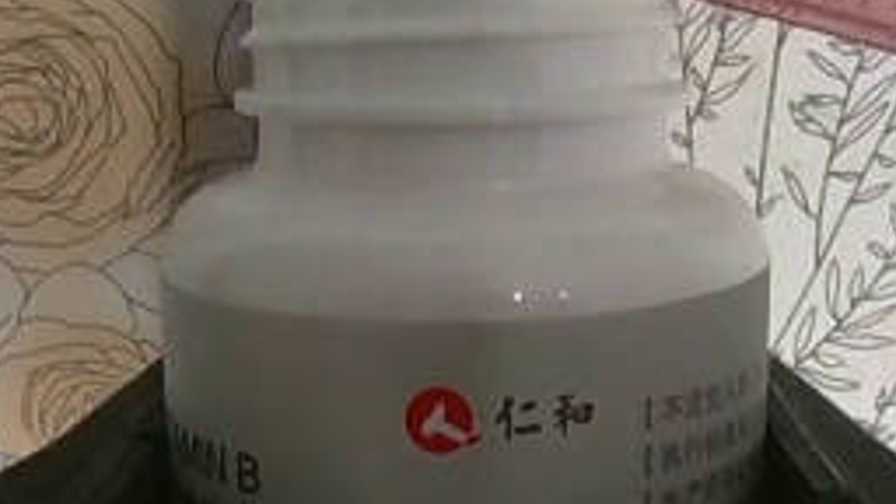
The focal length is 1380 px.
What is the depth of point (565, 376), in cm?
9.4
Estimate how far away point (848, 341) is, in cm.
19.4
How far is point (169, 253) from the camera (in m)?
0.106
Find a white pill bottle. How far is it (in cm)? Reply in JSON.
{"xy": [467, 327], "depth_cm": 9.2}
